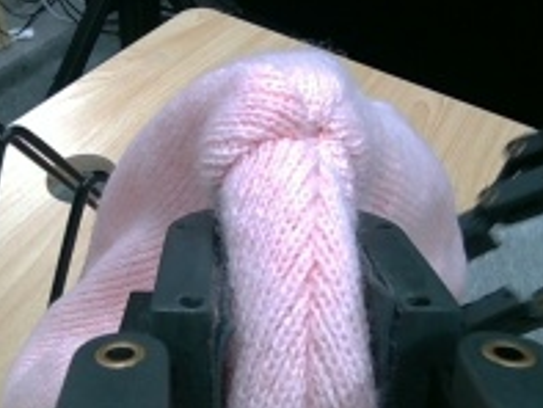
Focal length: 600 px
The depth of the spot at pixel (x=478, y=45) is 120.8 cm.
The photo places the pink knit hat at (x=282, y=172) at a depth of 9.4 cm.
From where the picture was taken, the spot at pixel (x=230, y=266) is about 9.1 cm away.
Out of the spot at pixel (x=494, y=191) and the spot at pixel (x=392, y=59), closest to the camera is the spot at pixel (x=494, y=191).
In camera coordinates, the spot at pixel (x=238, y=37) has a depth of 55.2 cm.
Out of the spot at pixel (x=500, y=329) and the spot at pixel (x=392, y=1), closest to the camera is the spot at pixel (x=500, y=329).
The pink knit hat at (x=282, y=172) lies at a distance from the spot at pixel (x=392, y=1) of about 124.0 cm.
